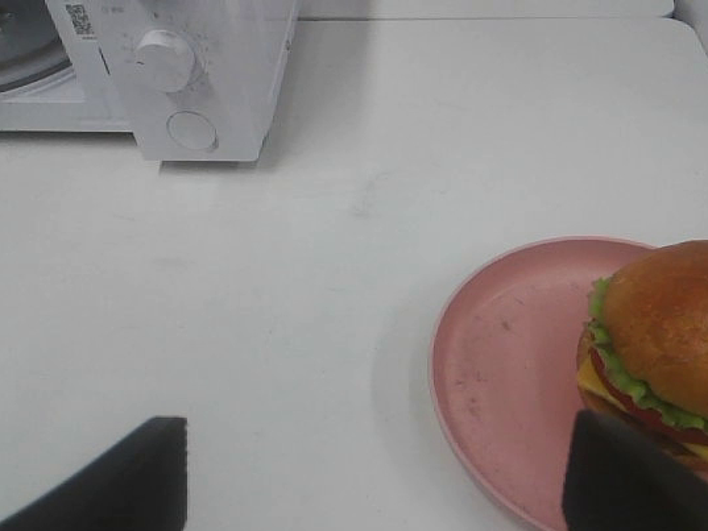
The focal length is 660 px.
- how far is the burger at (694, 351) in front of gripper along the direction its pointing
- 17 cm
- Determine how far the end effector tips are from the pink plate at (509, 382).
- 28 cm
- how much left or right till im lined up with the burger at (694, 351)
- right 15 cm
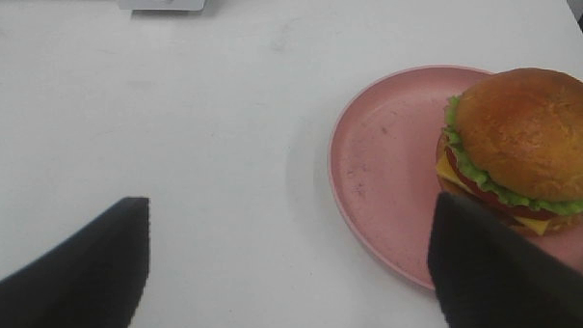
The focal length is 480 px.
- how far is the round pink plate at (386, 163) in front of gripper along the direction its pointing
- 25 cm
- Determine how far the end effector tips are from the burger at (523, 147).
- 24 cm
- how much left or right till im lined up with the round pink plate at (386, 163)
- right 9 cm
